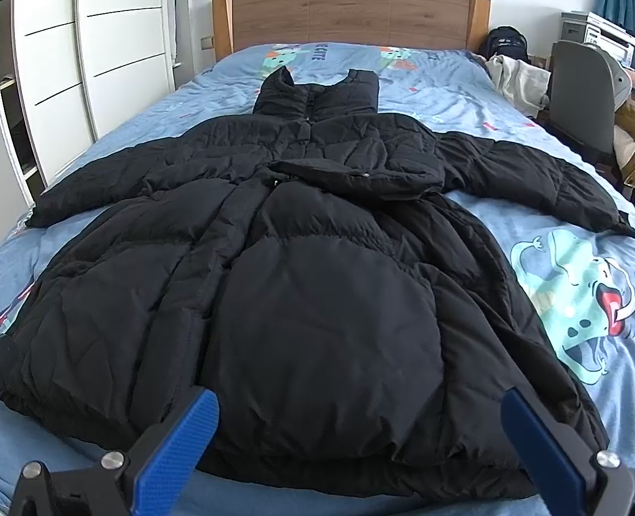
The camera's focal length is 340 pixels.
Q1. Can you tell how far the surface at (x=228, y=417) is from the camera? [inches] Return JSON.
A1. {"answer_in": 6.9}

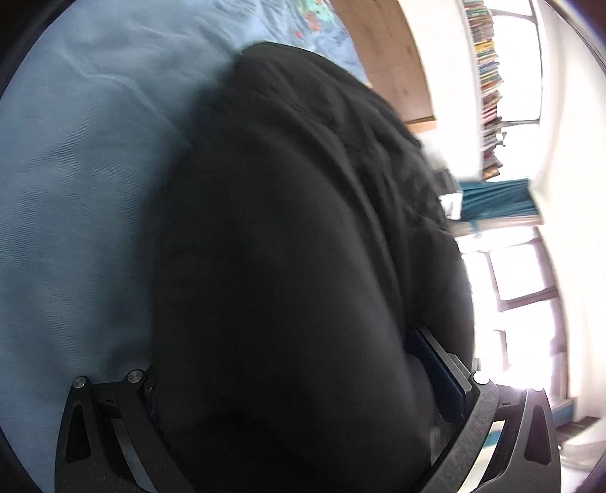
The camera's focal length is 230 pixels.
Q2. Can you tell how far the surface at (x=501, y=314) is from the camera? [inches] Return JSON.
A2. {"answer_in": 57.1}

